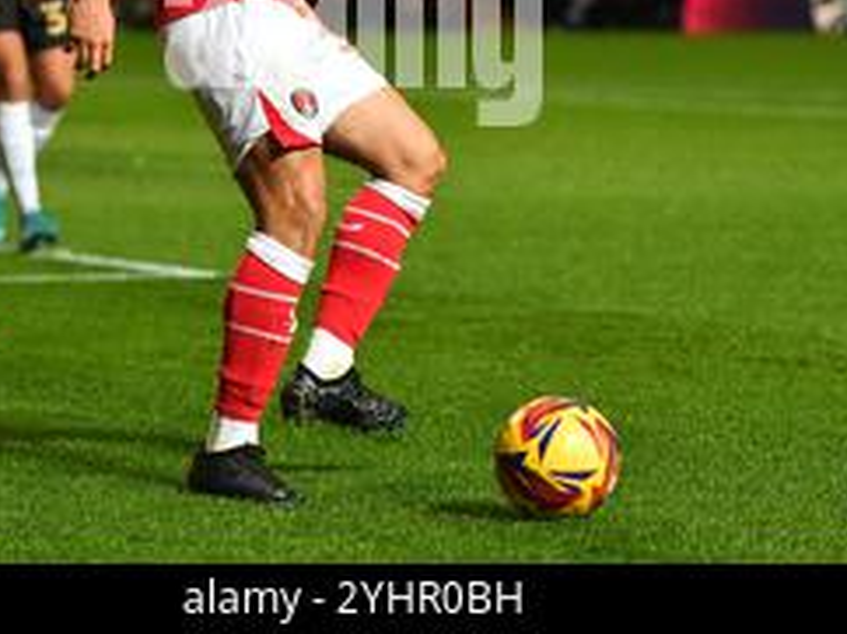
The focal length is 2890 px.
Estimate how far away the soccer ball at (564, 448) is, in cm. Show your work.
Edges: (493, 456), (621, 456)
Actual size ~ 27.5 cm
Apparent size = 621 - 493 = 128 px
Depth = focal length * actual size / apparent size = 2890 * 27.5 / 128 = 620.9 cm
